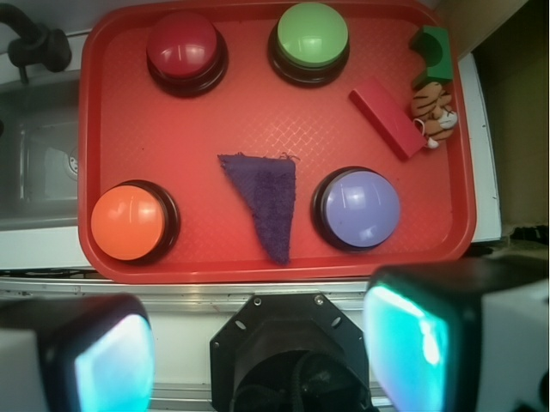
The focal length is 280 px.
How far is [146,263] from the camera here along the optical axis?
29.1 centimetres

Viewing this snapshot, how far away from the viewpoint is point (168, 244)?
0.932 feet

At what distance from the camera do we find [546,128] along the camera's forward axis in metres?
0.252

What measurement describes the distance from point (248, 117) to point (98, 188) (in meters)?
0.180

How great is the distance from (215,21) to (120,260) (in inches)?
11.24

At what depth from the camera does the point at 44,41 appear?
0.281m

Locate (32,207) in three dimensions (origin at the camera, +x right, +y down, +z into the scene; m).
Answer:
(-0.256, -0.003, 0.300)

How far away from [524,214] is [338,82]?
0.825 feet

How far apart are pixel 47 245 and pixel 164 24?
268 mm

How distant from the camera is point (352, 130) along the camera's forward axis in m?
0.307

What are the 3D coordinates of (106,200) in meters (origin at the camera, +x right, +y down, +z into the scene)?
(-0.148, -0.009, 0.267)

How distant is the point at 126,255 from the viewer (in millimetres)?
266

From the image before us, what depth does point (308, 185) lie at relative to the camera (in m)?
0.302

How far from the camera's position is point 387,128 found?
0.960 feet

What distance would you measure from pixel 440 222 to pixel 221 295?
0.248 metres

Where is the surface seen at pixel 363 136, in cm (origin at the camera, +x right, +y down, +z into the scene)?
(11.1, -8.1, 30.6)

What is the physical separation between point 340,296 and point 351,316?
0.023 meters

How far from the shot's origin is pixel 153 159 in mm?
303
